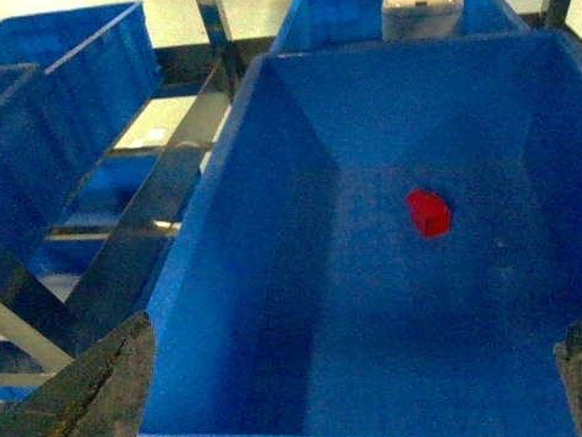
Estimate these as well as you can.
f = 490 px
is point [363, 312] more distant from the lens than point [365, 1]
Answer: No
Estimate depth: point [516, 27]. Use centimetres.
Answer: Roughly 61.3 cm
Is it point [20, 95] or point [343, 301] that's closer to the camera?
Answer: Point [343, 301]
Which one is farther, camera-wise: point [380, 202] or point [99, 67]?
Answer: Point [99, 67]
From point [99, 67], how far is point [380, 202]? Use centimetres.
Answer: Roughly 53.8 cm
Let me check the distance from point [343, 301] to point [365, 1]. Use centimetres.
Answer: Roughly 66.4 cm
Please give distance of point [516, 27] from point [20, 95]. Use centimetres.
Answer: Roughly 64.4 cm
